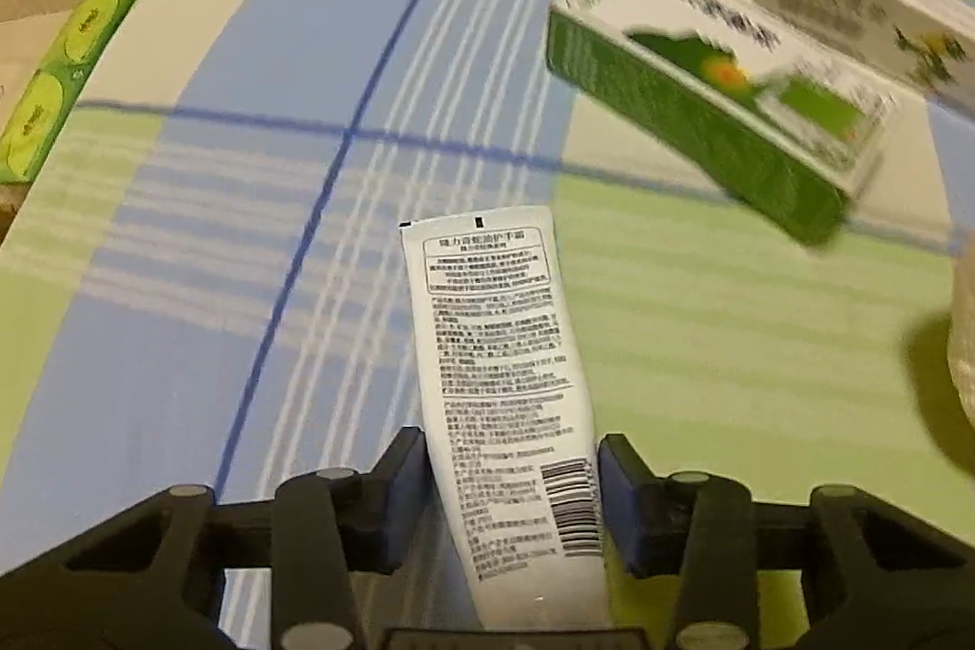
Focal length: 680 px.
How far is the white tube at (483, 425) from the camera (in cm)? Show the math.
Actual size ≈ 3.9 cm
Edges: (425, 432), (590, 413)
Size in pixels = sqrt((590 - 425)^2 + (432 - 413)^2) = 166 px
Distance from the camera = focal length * actual size / size in pixels = 680 * 3.9 / 166 = 16.0 cm
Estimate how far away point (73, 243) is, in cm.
19.9
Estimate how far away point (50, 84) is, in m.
0.48
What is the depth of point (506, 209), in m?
0.19
